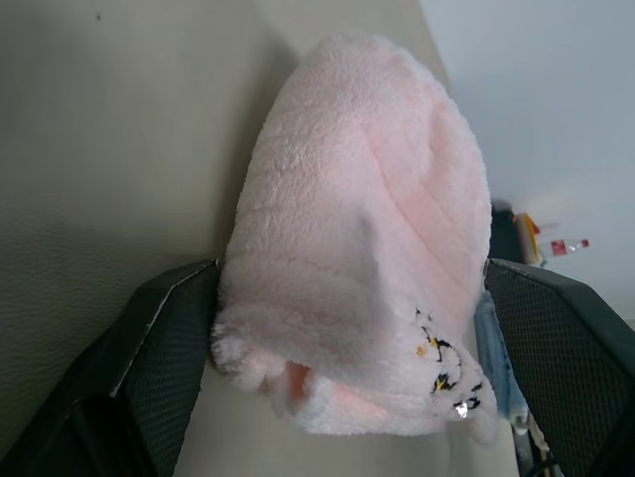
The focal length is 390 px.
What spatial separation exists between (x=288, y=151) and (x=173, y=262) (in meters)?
0.04

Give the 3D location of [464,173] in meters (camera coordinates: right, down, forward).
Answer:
(0.055, -0.025, 0.145)

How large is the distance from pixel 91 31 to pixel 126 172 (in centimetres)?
3.0

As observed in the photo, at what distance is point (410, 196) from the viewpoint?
13.1 centimetres

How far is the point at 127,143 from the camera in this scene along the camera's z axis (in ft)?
0.27

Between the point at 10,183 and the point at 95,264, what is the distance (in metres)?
0.02

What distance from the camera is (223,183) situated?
10.3 centimetres

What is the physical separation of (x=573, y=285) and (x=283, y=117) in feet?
0.26

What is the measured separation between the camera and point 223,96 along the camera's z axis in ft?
0.37

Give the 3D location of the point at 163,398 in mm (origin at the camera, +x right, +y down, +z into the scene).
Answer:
(-27, 27, 67)

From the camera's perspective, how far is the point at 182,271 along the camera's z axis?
3.24 inches

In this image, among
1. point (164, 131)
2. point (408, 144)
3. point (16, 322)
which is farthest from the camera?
point (408, 144)

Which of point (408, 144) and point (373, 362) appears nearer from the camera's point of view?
point (373, 362)

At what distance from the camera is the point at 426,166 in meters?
0.14

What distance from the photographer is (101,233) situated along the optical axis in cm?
7.5

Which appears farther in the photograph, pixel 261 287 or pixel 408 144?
pixel 408 144

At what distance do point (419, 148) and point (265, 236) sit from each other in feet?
0.24

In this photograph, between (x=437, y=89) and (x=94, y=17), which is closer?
(x=94, y=17)

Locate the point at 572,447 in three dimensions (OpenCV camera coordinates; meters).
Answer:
(0.044, 0.036, 0.066)

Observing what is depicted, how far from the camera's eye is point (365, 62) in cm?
12.1

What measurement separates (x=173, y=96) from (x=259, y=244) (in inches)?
1.72

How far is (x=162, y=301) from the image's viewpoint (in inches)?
2.74

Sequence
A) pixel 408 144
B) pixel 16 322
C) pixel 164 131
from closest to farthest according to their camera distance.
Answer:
pixel 16 322 < pixel 164 131 < pixel 408 144
